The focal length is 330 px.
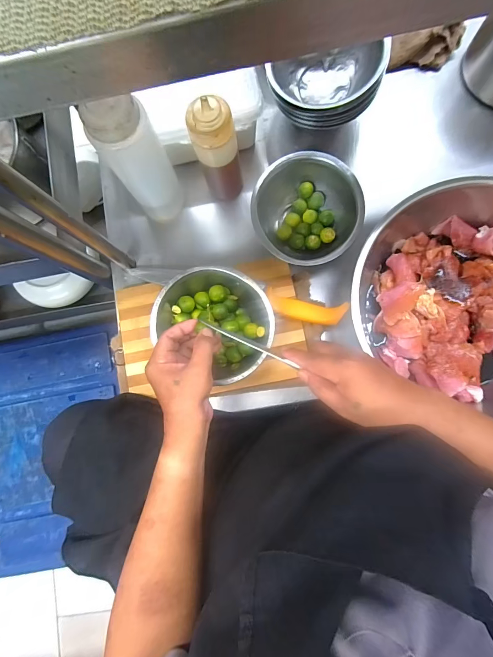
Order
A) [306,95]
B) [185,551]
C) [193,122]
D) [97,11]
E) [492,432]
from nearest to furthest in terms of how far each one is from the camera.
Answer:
[97,11], [492,432], [185,551], [193,122], [306,95]

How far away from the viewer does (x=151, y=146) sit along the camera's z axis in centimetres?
43.5

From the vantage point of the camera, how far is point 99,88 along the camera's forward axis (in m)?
0.196

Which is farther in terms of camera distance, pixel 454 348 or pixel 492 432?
pixel 454 348

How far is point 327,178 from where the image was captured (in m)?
0.542

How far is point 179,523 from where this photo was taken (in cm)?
34.0

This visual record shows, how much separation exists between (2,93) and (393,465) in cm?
36.7

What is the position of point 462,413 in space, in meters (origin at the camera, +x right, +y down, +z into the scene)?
(0.204, 0.080, 0.309)

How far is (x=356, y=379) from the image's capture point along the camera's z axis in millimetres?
317

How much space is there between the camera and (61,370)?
33.74 inches

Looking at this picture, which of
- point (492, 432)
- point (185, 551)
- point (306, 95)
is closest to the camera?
point (492, 432)

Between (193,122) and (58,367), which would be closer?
(193,122)

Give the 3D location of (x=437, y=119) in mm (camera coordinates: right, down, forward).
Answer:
(367, -400, 628)

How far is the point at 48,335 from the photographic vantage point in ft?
2.945

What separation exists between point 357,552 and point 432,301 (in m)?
0.385

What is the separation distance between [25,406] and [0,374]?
11.9 centimetres

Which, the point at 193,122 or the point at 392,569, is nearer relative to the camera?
the point at 392,569

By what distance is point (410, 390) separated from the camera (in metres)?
0.320

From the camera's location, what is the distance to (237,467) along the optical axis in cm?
41.8

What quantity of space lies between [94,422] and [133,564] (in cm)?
19.0

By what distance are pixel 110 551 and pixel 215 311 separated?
13.63 inches

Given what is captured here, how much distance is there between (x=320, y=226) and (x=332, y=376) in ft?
1.009

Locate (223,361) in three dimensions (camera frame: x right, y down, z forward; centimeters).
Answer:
(-3.5, 5.1, 50.9)
